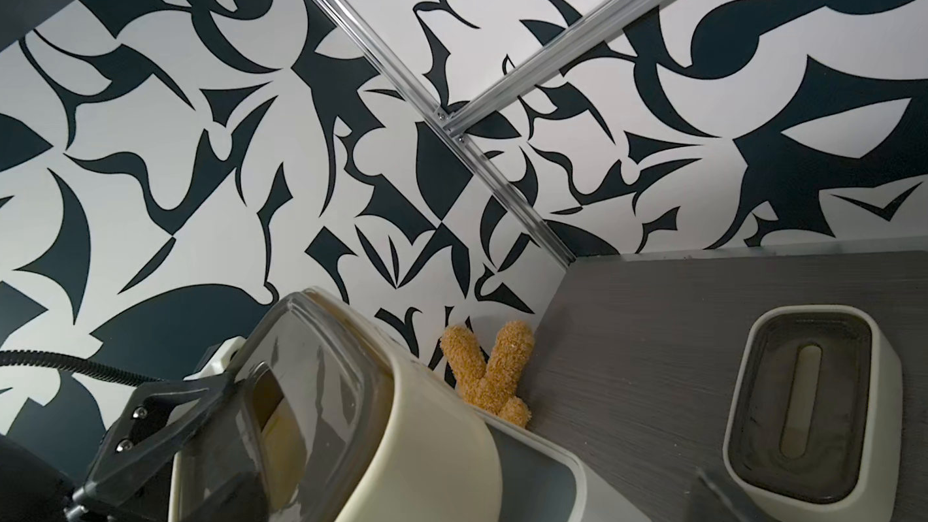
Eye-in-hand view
The straight-line distance between the gripper tips and the dark lid at <794, 449> is 448 mm.
